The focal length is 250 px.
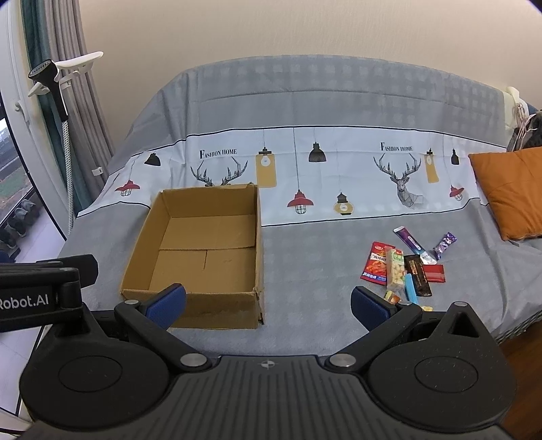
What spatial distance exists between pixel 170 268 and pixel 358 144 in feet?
2.271

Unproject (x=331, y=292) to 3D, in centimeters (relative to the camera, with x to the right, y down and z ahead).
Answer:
(14.2, 15.1, 56.6)

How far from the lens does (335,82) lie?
741 millimetres

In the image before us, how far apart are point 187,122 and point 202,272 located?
0.512 m

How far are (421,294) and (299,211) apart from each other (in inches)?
16.81

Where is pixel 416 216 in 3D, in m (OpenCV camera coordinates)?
(0.474, -0.034, 0.725)

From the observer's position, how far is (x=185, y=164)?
78.7 cm

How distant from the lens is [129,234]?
0.546m

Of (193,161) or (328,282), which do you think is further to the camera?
(193,161)

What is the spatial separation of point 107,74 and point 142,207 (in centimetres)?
78.8

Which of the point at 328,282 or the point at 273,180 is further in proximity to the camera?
the point at 273,180

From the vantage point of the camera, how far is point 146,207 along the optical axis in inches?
24.38

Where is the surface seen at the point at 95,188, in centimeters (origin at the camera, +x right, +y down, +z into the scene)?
(-76.1, -16.9, 90.6)

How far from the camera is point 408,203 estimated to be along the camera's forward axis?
0.762 m

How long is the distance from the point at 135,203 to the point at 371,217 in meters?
0.683

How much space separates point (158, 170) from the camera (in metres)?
0.737

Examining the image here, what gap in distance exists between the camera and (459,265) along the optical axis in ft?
1.871

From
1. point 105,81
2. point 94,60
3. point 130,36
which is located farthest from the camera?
point 105,81

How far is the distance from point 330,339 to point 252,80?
797 millimetres

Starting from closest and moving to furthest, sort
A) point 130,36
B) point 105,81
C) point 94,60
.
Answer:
point 94,60 < point 130,36 < point 105,81

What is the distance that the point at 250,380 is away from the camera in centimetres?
5.1

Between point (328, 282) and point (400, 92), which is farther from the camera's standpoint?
point (400, 92)

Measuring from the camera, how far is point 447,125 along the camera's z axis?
2.508 feet
